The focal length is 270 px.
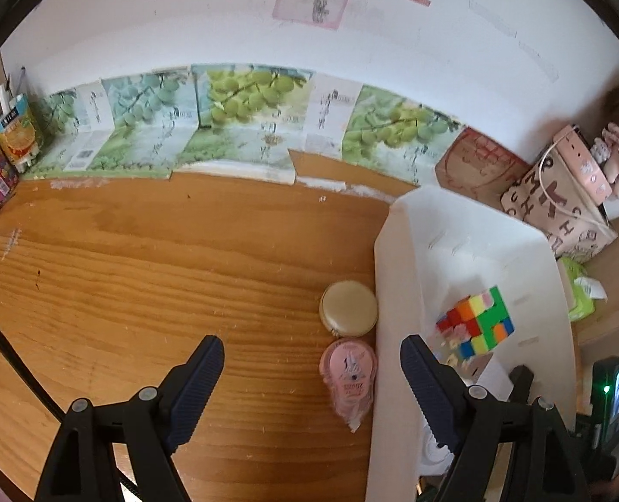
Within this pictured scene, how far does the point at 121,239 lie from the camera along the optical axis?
242mm

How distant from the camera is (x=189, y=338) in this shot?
21.1 cm

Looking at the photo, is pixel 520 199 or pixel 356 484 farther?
pixel 520 199

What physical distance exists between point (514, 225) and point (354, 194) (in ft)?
0.697

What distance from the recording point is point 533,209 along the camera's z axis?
32.0cm

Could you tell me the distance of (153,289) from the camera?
225 mm

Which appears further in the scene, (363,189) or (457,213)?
(363,189)

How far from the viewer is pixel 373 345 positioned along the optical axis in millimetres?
236

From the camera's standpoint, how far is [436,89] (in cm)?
27.5

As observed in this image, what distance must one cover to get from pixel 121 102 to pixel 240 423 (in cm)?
45.8

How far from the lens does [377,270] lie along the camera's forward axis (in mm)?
266

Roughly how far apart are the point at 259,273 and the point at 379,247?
0.127 meters

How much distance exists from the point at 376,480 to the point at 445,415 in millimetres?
166

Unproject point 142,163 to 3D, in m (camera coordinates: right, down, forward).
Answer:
(-0.227, -0.123, 0.298)

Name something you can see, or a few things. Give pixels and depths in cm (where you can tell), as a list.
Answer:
- pink correction tape (348, 375): 20.5 cm
- black cable (15, 361)
- colour cube (476, 320): 21.1 cm
- round cream case (348, 309): 23.7 cm
- patterned bag (558, 209)
- white bin (394, 308): 20.9 cm

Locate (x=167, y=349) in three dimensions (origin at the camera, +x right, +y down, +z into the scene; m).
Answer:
(-0.127, 0.086, 0.201)

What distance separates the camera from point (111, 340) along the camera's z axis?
19.0 centimetres

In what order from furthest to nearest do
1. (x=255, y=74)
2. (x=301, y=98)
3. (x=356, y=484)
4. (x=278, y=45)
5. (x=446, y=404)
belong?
(x=301, y=98), (x=255, y=74), (x=278, y=45), (x=356, y=484), (x=446, y=404)
